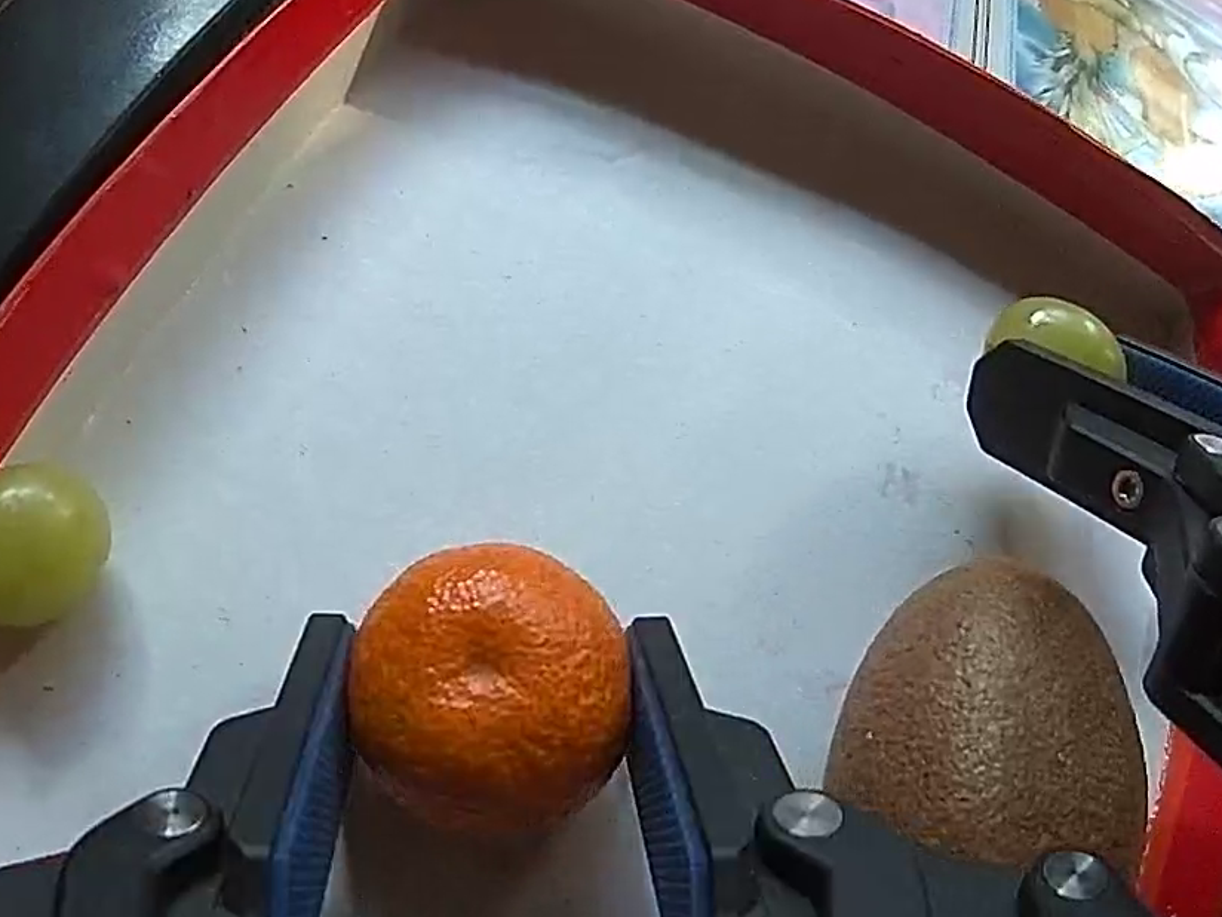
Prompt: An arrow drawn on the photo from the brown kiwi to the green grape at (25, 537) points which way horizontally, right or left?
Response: left

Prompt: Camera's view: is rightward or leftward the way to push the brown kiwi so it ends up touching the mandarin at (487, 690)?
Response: leftward

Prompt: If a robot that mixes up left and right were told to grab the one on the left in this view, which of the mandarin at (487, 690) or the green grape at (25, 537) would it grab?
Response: the mandarin

